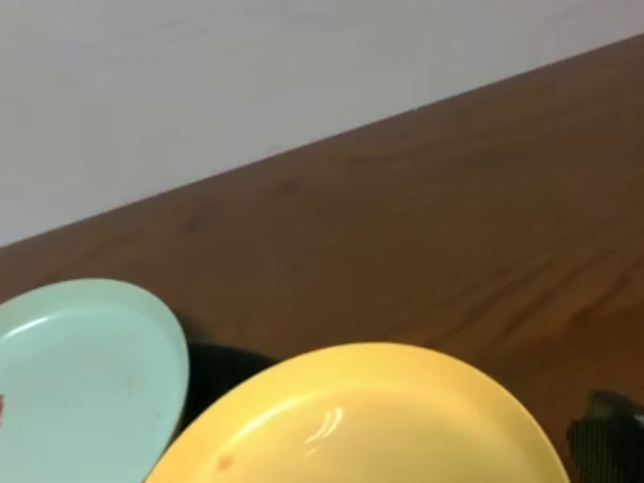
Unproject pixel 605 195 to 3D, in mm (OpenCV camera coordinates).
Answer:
(191, -32, 438)

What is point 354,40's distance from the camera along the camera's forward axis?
1.954 ft

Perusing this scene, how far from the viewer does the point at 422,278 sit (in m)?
0.403

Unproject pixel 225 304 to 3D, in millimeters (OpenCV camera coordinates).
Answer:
(-68, 44, 424)

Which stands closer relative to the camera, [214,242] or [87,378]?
[87,378]

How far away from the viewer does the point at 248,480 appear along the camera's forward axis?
281 mm

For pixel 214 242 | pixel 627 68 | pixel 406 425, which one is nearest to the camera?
pixel 406 425

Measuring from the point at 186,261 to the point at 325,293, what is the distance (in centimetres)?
13.6

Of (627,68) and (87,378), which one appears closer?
(87,378)

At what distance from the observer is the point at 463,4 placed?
0.610m

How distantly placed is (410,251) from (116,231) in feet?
0.942

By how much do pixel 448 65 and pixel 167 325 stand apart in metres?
0.426

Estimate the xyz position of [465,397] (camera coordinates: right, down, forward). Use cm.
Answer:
(5.9, 6.5, 26.6)

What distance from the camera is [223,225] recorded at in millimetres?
523

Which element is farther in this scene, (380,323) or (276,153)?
(276,153)

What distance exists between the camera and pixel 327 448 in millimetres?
281

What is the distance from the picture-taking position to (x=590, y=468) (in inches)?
3.85

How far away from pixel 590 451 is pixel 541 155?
17.26 inches

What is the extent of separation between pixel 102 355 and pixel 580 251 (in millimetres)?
298

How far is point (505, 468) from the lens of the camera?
0.794 feet

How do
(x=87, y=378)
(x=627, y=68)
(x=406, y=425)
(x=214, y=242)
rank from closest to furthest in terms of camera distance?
(x=406, y=425) → (x=87, y=378) → (x=214, y=242) → (x=627, y=68)

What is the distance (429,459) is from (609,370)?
11.1 centimetres

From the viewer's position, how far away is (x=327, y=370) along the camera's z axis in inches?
11.71
